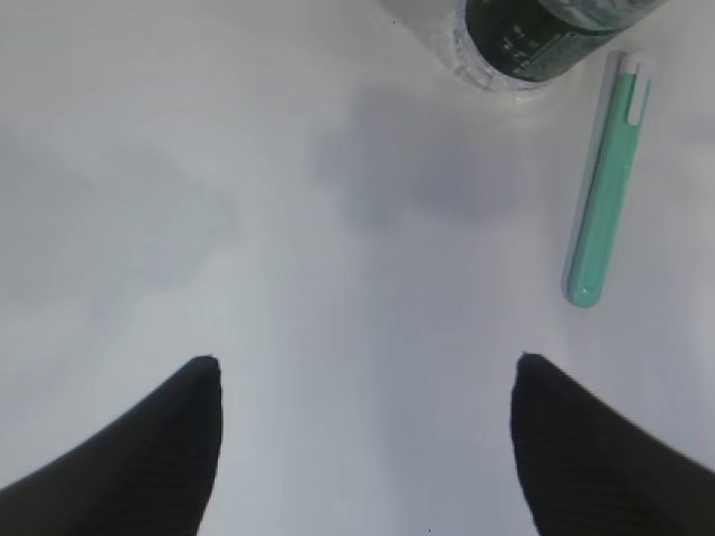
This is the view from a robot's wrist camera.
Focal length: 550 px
how far to strafe and how far to raise or lower to aim at the green pen
I need it in mm. Number only. Use signs: + is right and down.
118, -5
In the approach direction, what's the distance between the fingertips and the green pen, in mm? Number only.
163
